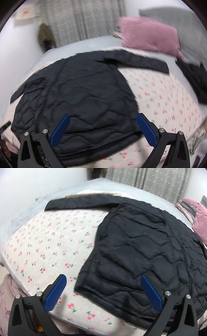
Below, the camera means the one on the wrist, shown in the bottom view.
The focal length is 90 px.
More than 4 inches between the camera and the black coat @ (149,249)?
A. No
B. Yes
B.
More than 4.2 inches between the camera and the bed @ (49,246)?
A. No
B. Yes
B.
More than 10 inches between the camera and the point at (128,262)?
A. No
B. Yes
A.
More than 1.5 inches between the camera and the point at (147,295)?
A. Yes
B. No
A.
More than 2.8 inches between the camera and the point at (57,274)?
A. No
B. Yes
B.
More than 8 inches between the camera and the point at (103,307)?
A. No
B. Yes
A.
